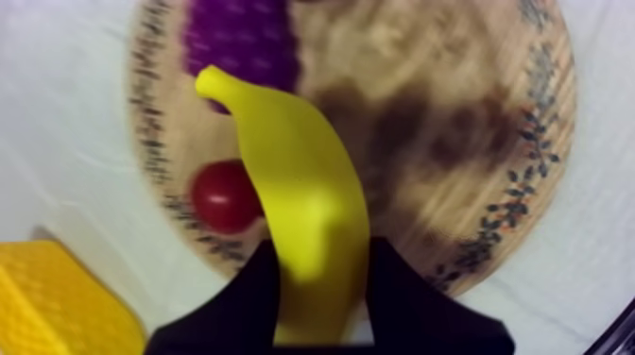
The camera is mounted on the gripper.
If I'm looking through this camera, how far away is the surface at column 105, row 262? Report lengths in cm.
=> about 34.4 cm
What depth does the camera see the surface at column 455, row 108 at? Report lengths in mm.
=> about 221 mm
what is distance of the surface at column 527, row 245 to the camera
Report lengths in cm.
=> about 22.6 cm
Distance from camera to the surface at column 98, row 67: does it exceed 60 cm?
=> nope
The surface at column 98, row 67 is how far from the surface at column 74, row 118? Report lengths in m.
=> about 0.065 m
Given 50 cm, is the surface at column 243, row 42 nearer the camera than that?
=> yep
